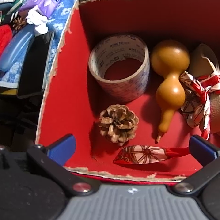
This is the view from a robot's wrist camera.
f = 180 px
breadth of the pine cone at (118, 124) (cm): 4.9
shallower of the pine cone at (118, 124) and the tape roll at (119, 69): pine cone
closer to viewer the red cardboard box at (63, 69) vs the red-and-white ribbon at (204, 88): red cardboard box
